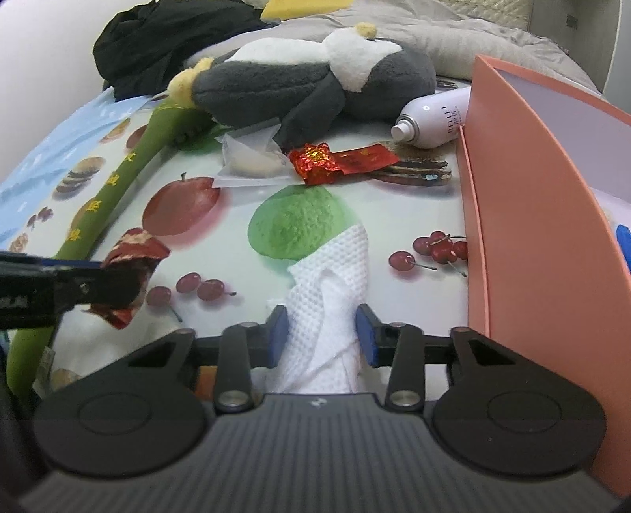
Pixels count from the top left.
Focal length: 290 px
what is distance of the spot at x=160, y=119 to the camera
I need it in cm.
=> Roughly 30.8 cm.
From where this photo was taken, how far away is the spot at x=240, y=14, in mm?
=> Its depth is about 627 mm.
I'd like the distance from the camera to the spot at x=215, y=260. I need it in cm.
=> That's 20.9 cm.
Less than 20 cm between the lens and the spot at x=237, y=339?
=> Yes
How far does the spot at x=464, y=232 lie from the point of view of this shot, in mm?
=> 219 mm, roughly.
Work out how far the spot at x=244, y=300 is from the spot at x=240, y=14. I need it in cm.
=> My estimate is 84.3 cm.
